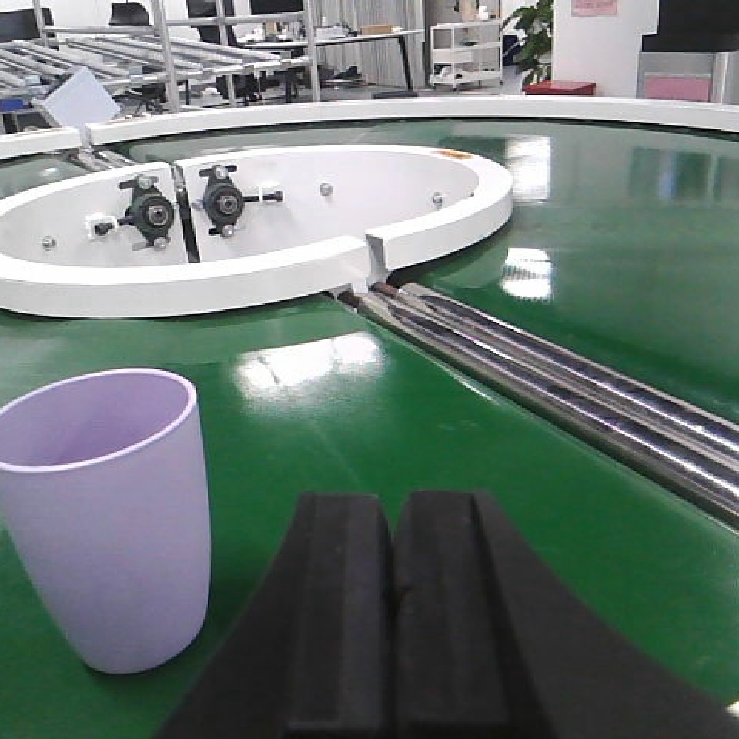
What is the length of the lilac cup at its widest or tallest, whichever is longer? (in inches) Somewhere around 4.8 inches.
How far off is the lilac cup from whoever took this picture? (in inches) 10.6 inches or so.
